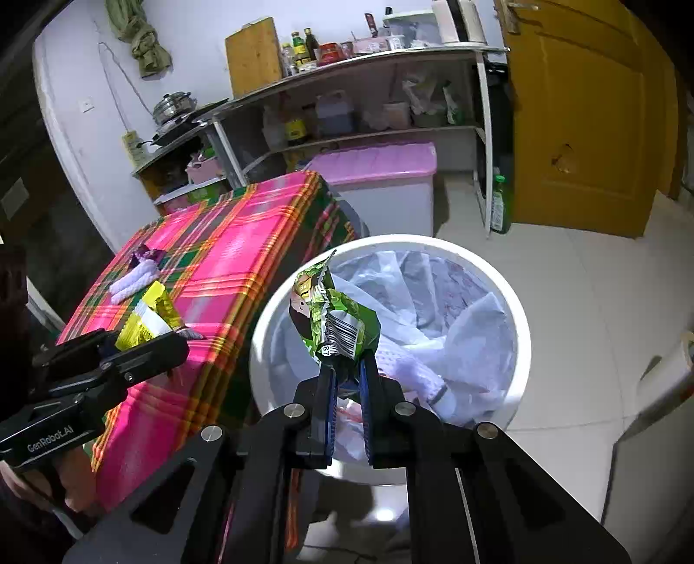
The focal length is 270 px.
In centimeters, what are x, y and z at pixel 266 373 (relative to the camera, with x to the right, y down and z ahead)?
(-6.8, 7.1, 21.6)

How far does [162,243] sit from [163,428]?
1.355 ft

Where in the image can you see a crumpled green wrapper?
[332,317]

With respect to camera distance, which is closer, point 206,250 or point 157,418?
point 157,418

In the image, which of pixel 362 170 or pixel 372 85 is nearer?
pixel 362 170

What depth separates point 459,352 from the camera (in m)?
0.277

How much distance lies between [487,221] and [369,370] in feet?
3.315

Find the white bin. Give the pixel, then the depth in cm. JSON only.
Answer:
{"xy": [518, 330], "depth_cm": 18.2}

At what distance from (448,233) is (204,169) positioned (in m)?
1.118

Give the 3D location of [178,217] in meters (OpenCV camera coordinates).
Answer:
(-0.394, -0.176, 0.523)

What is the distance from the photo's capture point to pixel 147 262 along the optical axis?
1.068ft

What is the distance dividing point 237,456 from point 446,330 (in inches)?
12.18

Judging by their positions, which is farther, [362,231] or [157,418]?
[362,231]

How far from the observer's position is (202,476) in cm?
4.5

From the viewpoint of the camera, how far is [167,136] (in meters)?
0.928

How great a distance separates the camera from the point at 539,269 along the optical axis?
0.778 m

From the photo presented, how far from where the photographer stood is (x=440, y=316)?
32.6 centimetres

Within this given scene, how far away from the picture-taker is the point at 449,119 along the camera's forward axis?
875 mm

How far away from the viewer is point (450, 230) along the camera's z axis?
1037 millimetres
